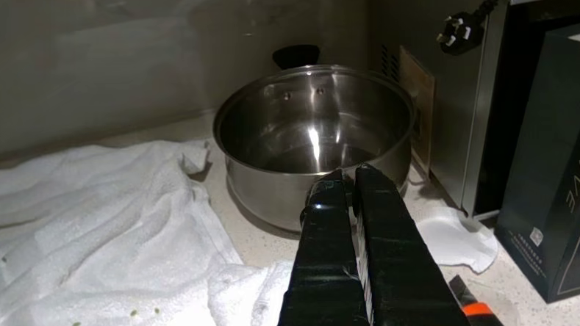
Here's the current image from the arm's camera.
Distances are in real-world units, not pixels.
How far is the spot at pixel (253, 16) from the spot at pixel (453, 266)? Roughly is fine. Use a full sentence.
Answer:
The estimated distance from the spot at pixel (453, 266) to the spot at pixel (253, 16) is 460 millimetres.
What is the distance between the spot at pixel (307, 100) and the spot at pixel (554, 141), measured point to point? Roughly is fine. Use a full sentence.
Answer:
The spot at pixel (554, 141) lies at a distance from the spot at pixel (307, 100) of about 360 millimetres.
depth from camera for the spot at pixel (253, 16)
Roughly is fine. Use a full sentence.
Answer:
Measured from the camera, the spot at pixel (253, 16) is 728 millimetres away.
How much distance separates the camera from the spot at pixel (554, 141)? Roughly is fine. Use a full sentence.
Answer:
The distance between the lens and the spot at pixel (554, 141) is 426 millimetres.
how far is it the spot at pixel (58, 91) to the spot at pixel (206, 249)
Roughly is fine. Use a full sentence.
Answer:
The direct distance between the spot at pixel (58, 91) and the spot at pixel (206, 249) works out to 348 millimetres.
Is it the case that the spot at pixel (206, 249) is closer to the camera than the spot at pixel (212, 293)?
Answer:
no
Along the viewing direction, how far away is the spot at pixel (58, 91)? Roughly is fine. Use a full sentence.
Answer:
The estimated depth of the spot at pixel (58, 91) from the camera is 728 millimetres.
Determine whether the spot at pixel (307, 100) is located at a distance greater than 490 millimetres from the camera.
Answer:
yes
